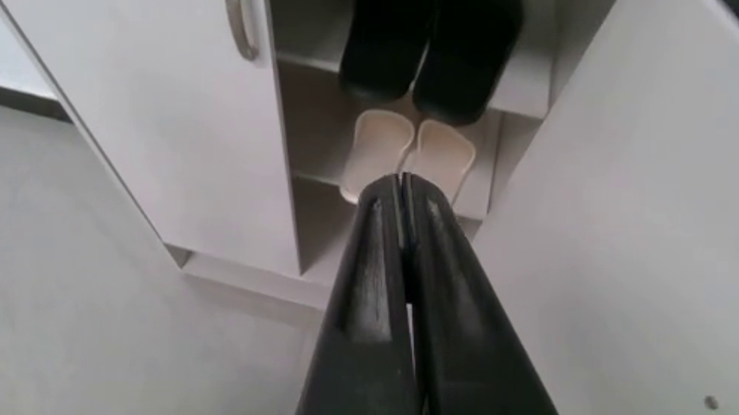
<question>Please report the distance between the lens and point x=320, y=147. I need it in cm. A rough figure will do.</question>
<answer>about 72 cm</answer>
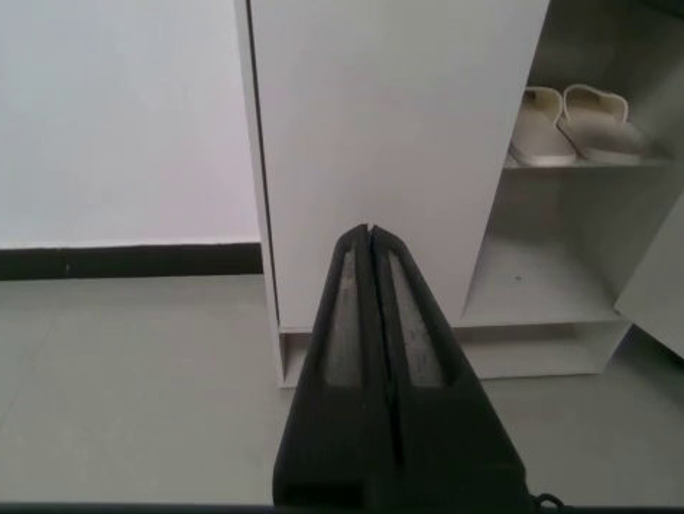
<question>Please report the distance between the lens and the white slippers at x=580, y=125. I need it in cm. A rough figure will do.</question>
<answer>about 55 cm</answer>
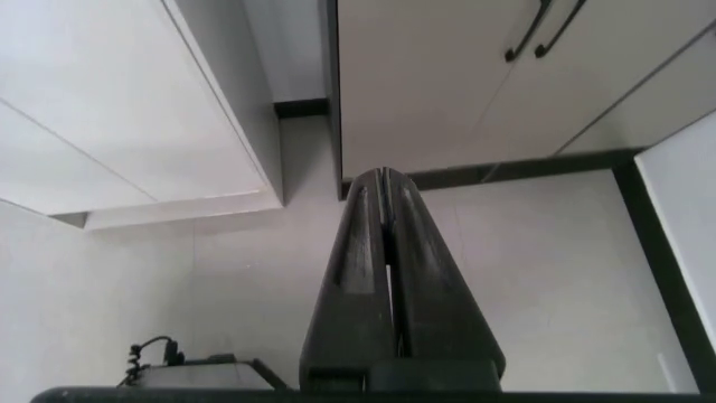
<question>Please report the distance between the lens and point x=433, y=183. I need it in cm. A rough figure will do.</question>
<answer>about 106 cm</answer>
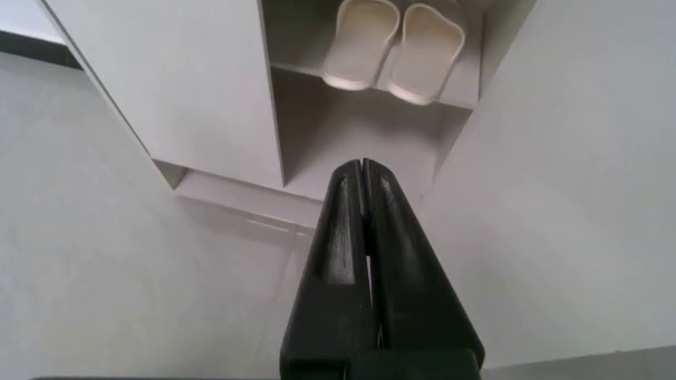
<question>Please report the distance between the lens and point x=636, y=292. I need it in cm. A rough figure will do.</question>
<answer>about 47 cm</answer>
